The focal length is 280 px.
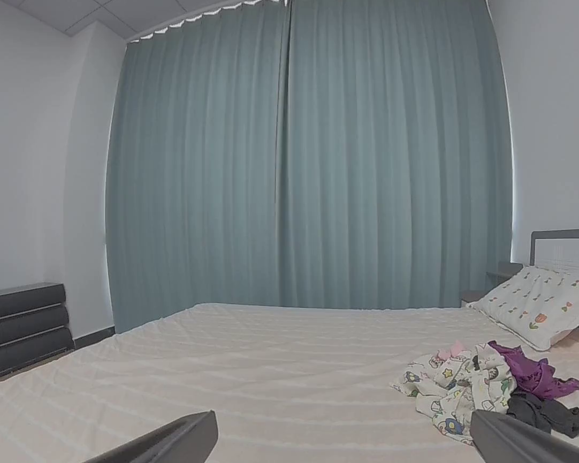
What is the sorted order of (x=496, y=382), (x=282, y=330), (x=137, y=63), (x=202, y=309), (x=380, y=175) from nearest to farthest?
(x=496, y=382) < (x=282, y=330) < (x=202, y=309) < (x=380, y=175) < (x=137, y=63)

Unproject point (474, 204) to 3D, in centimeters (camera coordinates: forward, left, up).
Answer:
(162.3, -122.6, 22.3)

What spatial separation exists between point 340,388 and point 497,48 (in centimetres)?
247.4

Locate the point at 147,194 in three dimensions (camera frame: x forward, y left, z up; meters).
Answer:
(2.326, 1.210, 0.335)

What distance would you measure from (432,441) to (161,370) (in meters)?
0.749

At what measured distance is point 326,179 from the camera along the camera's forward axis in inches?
74.76

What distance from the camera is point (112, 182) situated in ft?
8.028

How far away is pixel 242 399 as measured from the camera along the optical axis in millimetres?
587

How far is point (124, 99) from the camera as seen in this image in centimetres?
246.7

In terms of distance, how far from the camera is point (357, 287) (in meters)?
1.809

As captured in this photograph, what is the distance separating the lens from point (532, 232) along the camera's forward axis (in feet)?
3.981

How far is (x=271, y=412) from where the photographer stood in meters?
0.529

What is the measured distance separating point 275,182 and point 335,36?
1236mm

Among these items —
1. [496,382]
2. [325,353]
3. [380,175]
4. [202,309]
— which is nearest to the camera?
[496,382]

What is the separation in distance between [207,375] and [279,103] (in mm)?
1868

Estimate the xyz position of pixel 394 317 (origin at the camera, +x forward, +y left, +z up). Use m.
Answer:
(1.244, -0.507, -0.417)

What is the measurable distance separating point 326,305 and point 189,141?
166.7cm

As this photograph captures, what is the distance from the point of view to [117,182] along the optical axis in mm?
2429

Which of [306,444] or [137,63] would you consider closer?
[306,444]

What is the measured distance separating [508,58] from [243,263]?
243.4cm

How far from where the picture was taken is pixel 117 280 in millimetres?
2414

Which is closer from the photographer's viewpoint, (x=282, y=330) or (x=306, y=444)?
(x=306, y=444)
